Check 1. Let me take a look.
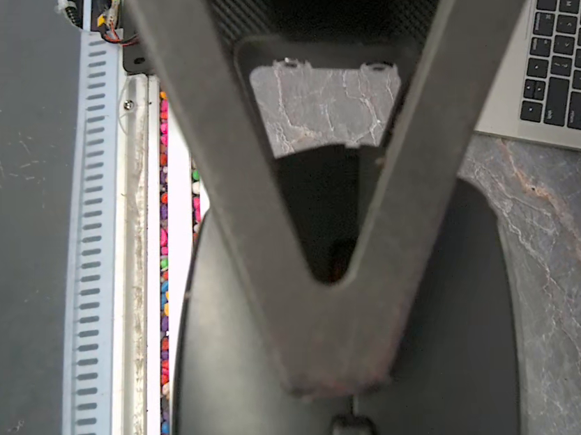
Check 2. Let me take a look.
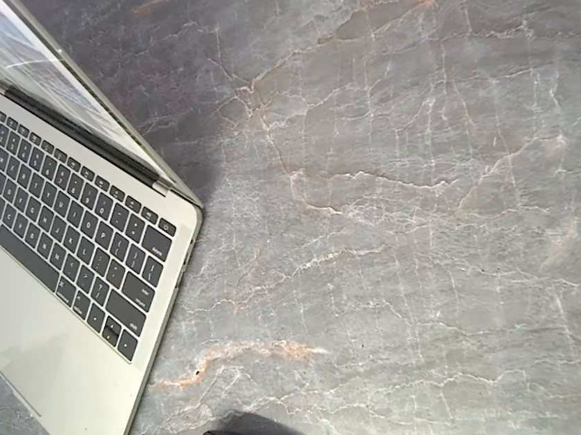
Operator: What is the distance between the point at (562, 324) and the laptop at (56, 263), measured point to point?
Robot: approx 376 millimeters
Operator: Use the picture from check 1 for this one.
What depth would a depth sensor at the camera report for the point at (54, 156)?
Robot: Close to 459 millimeters.
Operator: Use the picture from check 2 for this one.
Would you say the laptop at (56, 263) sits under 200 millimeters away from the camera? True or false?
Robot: False
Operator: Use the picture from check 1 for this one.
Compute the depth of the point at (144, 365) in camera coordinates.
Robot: That's 396 millimeters.
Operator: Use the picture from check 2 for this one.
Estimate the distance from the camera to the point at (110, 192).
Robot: Maybe 376 millimeters.
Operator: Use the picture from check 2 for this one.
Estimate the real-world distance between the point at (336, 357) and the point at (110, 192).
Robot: About 214 millimeters apart.
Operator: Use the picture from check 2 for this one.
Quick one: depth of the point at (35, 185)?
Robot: Close to 428 millimeters.
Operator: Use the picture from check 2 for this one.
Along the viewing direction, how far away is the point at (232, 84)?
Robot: I'd estimate 329 millimeters.
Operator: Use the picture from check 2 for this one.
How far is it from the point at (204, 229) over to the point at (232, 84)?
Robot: roughly 95 millimeters
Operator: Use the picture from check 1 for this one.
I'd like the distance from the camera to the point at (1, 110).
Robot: The point at (1, 110) sits about 484 millimeters away.
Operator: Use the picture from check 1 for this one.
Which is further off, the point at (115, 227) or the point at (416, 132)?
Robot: The point at (115, 227), it's more distant.
